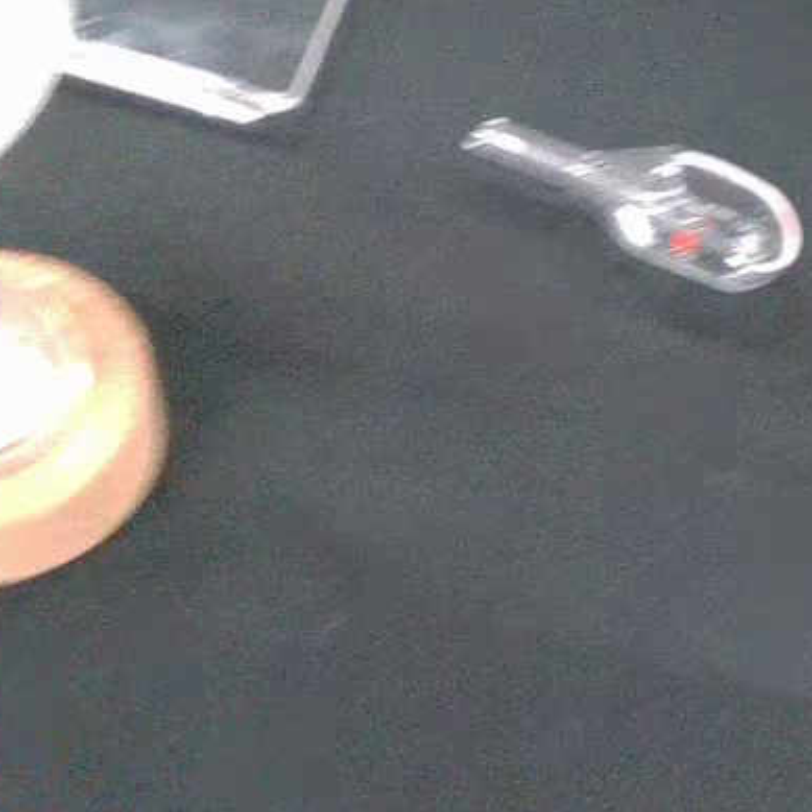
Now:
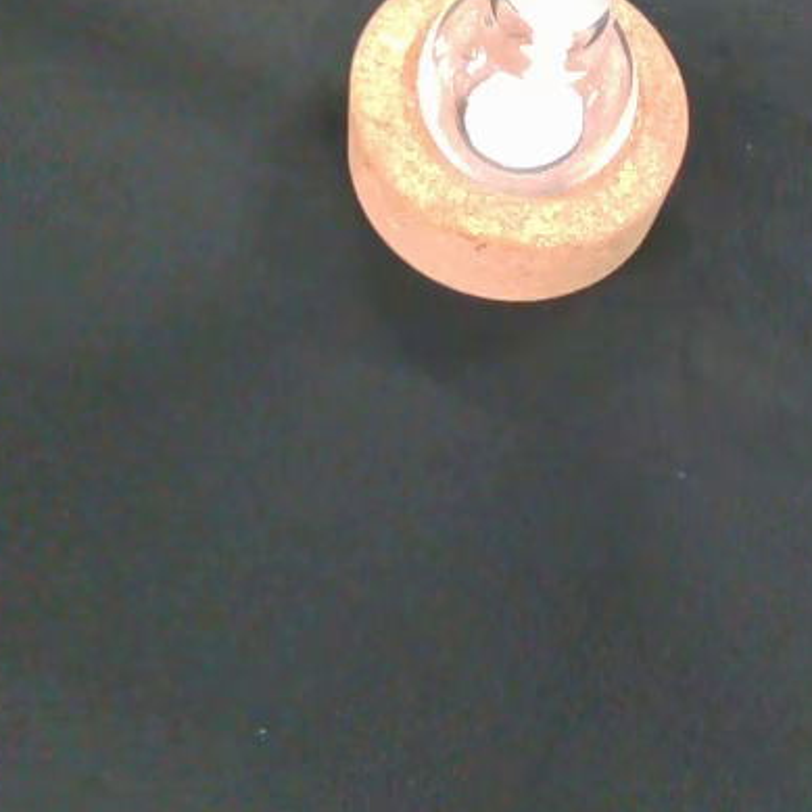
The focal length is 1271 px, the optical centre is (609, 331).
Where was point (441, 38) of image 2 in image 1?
out of view
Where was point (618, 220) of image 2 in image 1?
[67, 490]
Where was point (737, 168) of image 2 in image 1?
[243, 412]
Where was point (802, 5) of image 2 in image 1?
[311, 248]
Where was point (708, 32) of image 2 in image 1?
[213, 287]
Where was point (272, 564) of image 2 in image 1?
out of view
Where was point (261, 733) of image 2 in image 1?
out of view
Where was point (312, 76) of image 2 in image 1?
out of view
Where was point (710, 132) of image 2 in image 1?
[213, 383]
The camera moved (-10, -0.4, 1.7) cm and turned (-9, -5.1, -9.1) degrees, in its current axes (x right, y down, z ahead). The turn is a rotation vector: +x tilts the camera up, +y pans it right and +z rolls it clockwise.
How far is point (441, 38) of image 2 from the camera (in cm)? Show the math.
In image 1: out of view, so can't triangulate
Depth ~ 28.3 cm
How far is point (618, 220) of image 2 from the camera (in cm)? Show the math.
In image 1: (67, 490)
Lens distortion: small
With the camera's turn undone = (67, 490) rotated by (9, 5.1, 9.1) degrees = (195, 213)
Shift in x = 195 - 618 = -423 px
Pixels from centre = 195 - 609 = -414 px
Depth = (focal length * move right - pixels from centre * move ahead) / shift = (1271 * (-10) - (-414) * 1.7) / (-423) = (-12710 - (-703.8)) / (-423) = -12006.2 / (-423) = 28.4 cm
